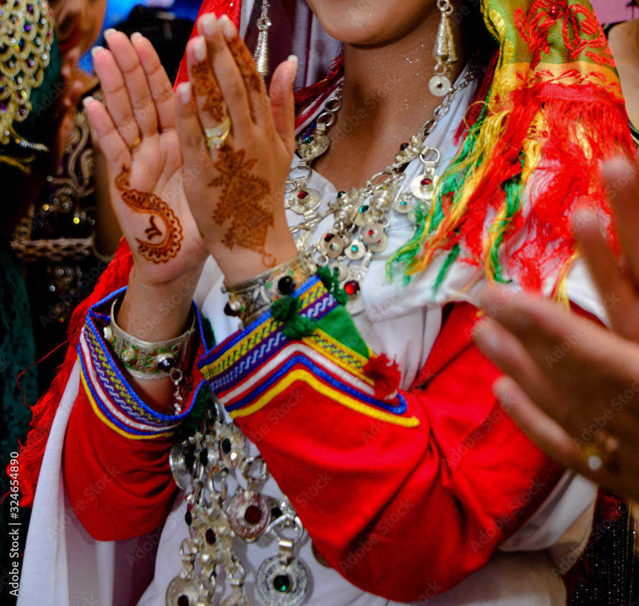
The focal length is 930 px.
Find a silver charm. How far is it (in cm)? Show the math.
Pixel: (248, 514)
Opposite edges: (248, 488), (249, 541)
Size in the image = √((249 - 248)² + (541 - 488)²) = 53 px
True size ≈ 4.0 cm
Depth = focal length · true size / size in the image = 930 · 4.0 / 53 = 70.2 cm
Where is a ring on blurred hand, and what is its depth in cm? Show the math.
Pixel: (601, 450)
Opposite edges: (588, 467), (613, 435)
Size in the image = √((613 - 588)² + (467 - 435)²) = 41 px
True size ≈ 2.2 cm
Depth = focal length · true size / size in the image = 930 · 2.2 / 41 = 49.9 cm
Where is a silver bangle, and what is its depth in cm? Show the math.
Pixel: (147, 351)
Opposite edges: (105, 339), (185, 358)
Size in the image = √((185 - 105)² + (358 - 339)²) = 82 px
True size ≈ 6.3 cm
Depth = focal length · true size / size in the image = 930 · 6.3 / 82 = 71.5 cm
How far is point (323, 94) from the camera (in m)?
0.898
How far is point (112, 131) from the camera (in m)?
0.666
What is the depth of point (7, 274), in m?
0.936
